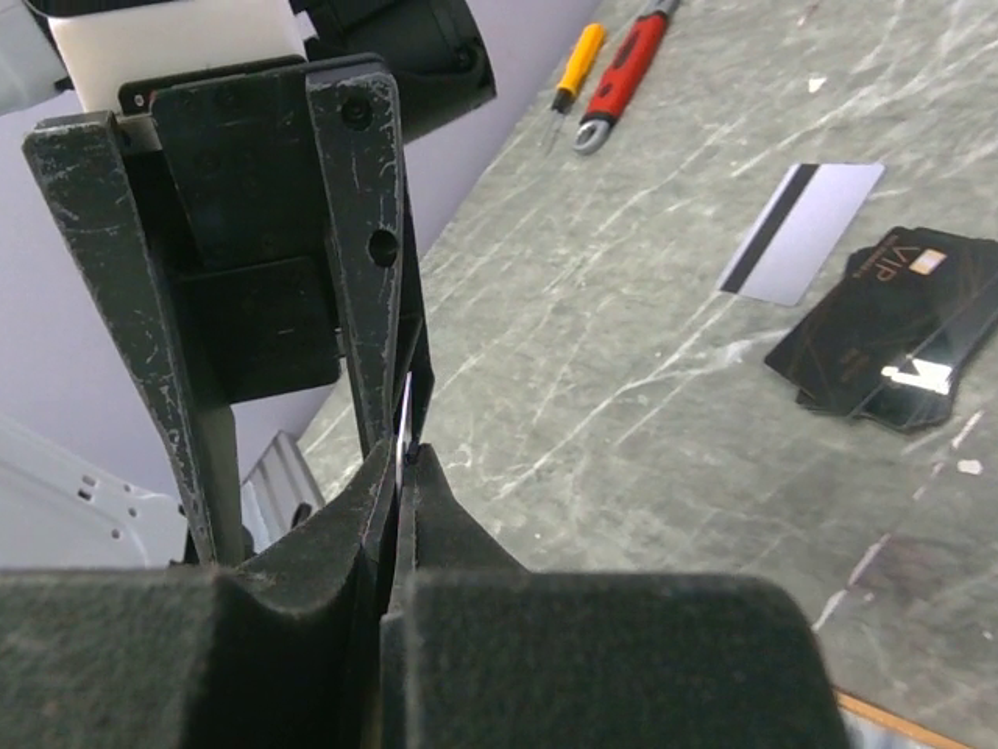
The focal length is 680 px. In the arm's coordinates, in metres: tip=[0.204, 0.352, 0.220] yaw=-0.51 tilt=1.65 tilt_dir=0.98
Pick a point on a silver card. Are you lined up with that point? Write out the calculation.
Silver card: pixel (800, 211)
Where the gripper would land, going straight down: (828, 705)
Offset right in the picture ≈ 0.088 m, ignoring height (the point only appears left of the landing spot because of the viewpoint)
Offset up in the picture ≈ 0.230 m
Picture right, in the arm's axes = (cos(yaw), sin(yaw)) = (cos(-0.51), sin(-0.51)) = (0.873, -0.488)
Picture up, in the arm's axes = (-sin(yaw), cos(yaw)) = (0.488, 0.873)
Move = offset right × picture right + offset up × picture up = 0.088 × (0.873, -0.488) + 0.230 × (0.488, 0.873) = (0.189, 0.158) m
New position = tip + move = (0.204, 0.352) + (0.189, 0.158) = (0.393, 0.510) m
Length of the move = √(0.189² + 0.158²) = 0.246 m
Lined up (within 0.02 m)? 0.246 ≥ 0.02, so no
